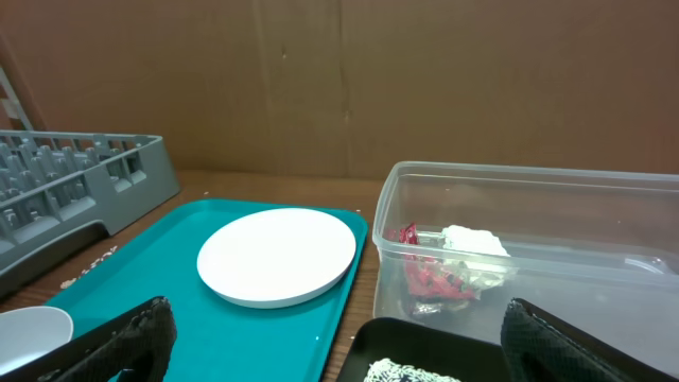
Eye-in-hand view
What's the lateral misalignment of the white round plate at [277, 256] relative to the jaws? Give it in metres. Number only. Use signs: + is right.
-0.074
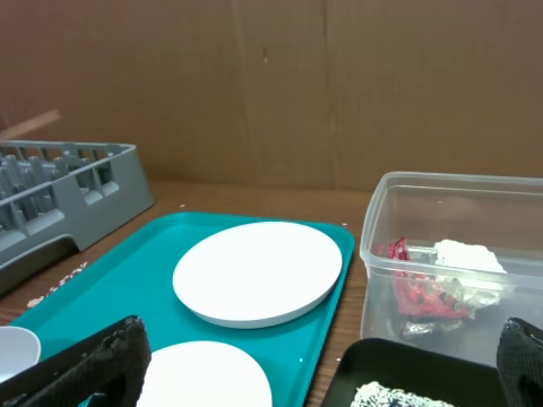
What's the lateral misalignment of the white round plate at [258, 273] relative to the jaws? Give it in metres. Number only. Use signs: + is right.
-0.074
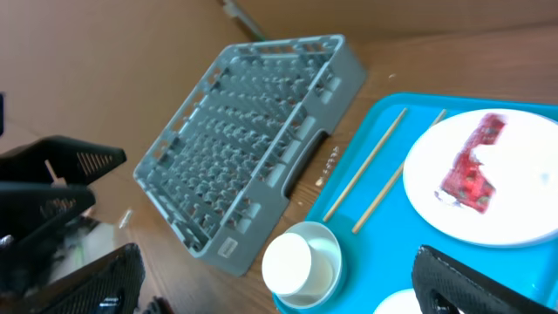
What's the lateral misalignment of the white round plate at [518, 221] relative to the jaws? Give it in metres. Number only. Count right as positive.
+0.267
